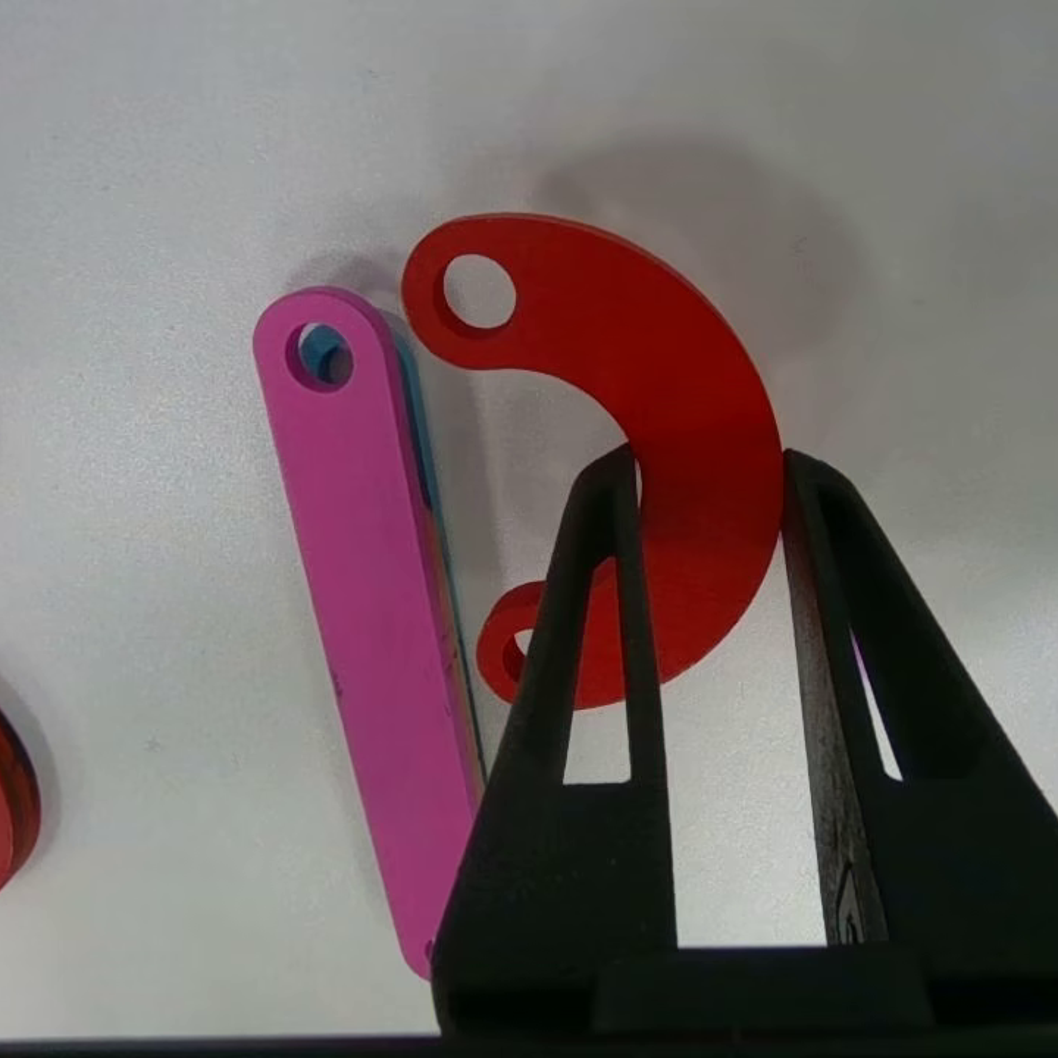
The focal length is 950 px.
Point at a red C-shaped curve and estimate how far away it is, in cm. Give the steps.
Location: (612, 328)
Endpoints: (490, 215), (758, 589)
Span in the image = √((758 − 490)² + (589 − 215)²) = 460 px
Physical span ≈ 5.8 cm
Distance = focal length × physical span ÷ span in the image = 950 × 5.8 ÷ 460 = 12.0 cm
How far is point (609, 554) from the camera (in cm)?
11.3
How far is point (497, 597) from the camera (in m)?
0.156
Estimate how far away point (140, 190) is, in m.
0.136
